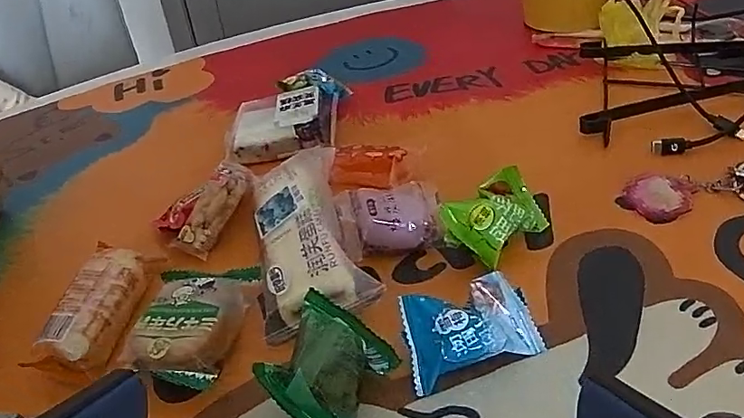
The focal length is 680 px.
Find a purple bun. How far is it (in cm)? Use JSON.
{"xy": [392, 216], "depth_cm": 35.3}
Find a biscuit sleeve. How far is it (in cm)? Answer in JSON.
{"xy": [90, 309], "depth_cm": 32.9}
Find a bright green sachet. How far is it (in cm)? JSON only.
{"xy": [492, 218], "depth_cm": 34.0}
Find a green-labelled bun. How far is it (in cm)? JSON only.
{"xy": [184, 328], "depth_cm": 31.2}
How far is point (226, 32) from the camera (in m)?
2.06
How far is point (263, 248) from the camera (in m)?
0.36
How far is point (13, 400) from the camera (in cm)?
31.7
